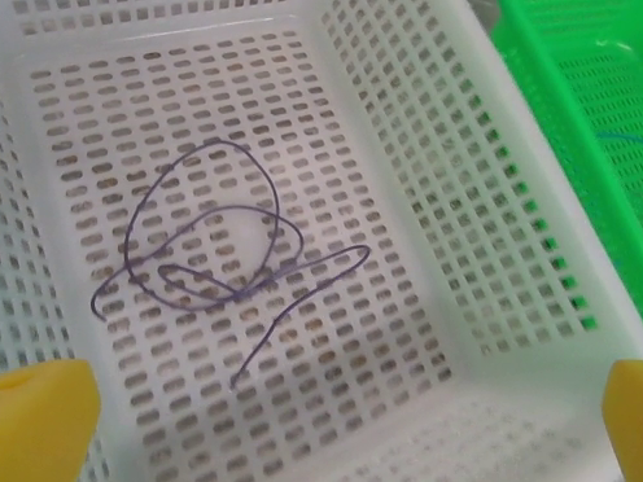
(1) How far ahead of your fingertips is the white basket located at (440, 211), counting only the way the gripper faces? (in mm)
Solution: approximately 202 mm
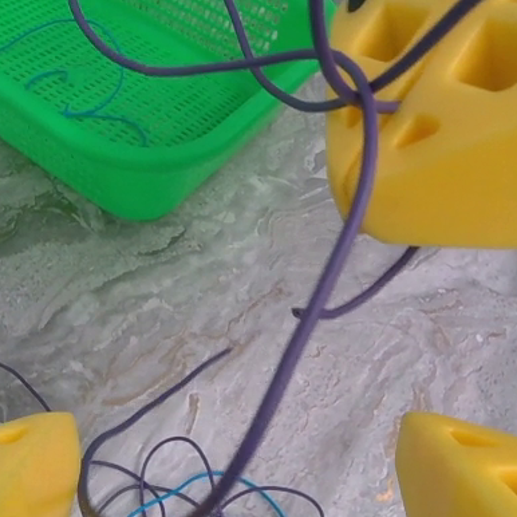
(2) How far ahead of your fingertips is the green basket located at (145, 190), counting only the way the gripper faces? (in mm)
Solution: approximately 235 mm
